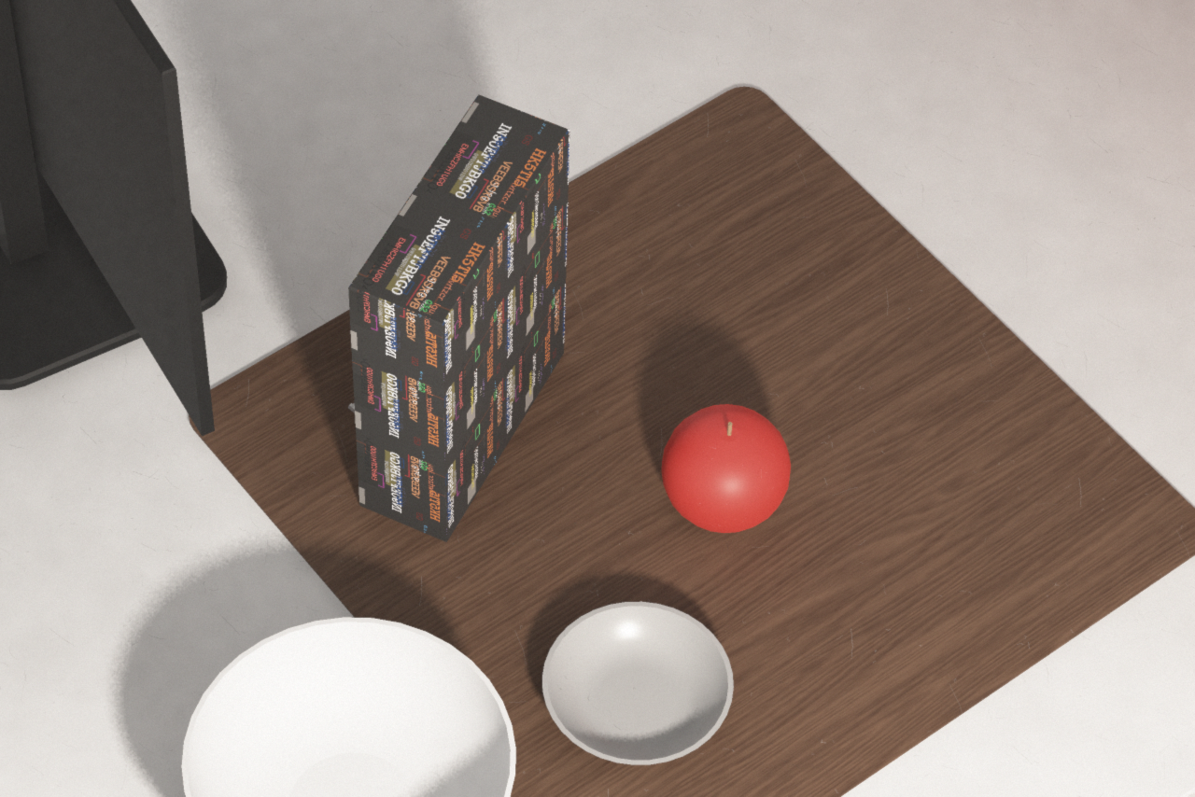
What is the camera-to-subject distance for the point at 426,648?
6.609 ft

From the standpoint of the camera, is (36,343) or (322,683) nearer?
(322,683)

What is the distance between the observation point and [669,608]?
206.3 centimetres

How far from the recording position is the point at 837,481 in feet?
7.045

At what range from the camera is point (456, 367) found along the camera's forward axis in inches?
78.65

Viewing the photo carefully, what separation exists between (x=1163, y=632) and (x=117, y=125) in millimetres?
667

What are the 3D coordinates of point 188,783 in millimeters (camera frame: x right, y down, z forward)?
(-220, 207, 1950)

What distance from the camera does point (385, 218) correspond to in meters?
2.260

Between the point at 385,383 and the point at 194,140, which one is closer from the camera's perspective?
the point at 385,383

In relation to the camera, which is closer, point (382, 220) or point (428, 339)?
point (428, 339)

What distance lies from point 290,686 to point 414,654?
0.237 ft

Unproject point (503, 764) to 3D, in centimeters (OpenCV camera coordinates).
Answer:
(-5.1, 20.0, 198.0)

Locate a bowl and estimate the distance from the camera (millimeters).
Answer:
[638,683], 2057 millimeters

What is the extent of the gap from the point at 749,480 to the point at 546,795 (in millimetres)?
217

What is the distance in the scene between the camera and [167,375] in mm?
2070

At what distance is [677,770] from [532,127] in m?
0.369

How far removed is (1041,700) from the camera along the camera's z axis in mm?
2064

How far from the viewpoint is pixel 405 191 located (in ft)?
7.457
